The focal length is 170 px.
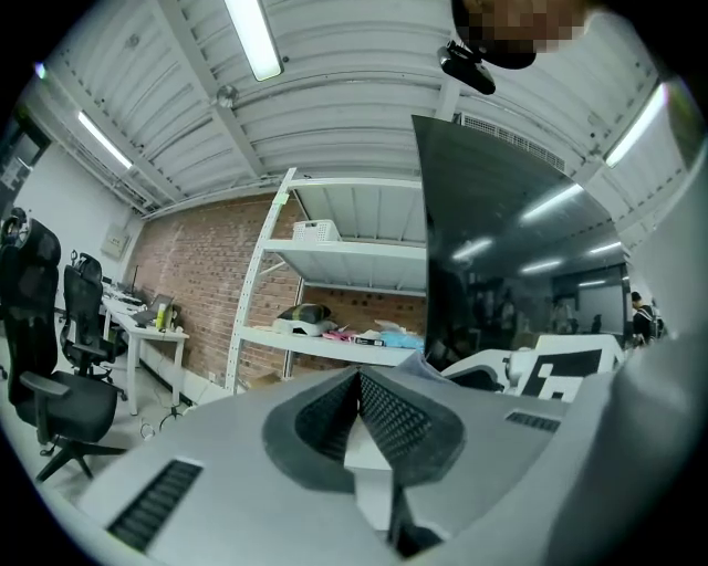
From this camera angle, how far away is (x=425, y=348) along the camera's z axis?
22.9 centimetres

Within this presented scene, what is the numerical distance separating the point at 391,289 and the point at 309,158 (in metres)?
1.740

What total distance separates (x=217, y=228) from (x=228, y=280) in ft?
2.684

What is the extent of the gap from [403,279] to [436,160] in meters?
0.758

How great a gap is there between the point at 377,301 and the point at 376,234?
52.8 cm

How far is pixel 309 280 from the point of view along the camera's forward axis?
4.164ft

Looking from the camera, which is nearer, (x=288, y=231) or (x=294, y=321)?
(x=294, y=321)

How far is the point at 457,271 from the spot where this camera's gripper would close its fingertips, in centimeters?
22.5

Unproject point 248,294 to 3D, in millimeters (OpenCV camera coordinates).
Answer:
(-465, 42, 663)

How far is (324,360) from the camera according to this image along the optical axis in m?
1.143

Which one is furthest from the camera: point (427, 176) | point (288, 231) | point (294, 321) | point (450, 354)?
point (288, 231)

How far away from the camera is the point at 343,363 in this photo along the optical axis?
1.127 m

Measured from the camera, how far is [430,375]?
0.530 ft

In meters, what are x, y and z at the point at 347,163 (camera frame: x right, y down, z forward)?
(-0.075, -1.384, 1.650)

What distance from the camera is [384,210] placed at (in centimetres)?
100.6

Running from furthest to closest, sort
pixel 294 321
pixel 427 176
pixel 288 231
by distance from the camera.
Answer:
pixel 288 231
pixel 294 321
pixel 427 176

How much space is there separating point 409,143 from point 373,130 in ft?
1.235

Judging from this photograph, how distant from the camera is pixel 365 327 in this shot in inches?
47.28

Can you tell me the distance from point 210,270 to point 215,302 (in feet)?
1.312

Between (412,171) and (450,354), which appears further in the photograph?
(412,171)

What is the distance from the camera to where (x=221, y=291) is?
4.644 ft

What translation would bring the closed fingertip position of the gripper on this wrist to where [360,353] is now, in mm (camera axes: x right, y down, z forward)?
(11, 185, 450)

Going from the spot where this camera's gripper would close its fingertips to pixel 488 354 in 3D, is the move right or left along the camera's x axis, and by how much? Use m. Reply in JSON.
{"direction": "right", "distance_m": 0.148}

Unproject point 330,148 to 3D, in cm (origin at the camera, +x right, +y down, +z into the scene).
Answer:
(-26.0, -146.4, 149.3)

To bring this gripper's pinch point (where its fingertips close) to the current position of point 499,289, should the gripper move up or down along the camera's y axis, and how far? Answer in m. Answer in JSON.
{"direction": "up", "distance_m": 0.047}

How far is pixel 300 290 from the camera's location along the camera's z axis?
1.274 meters

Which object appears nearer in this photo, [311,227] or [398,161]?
[311,227]
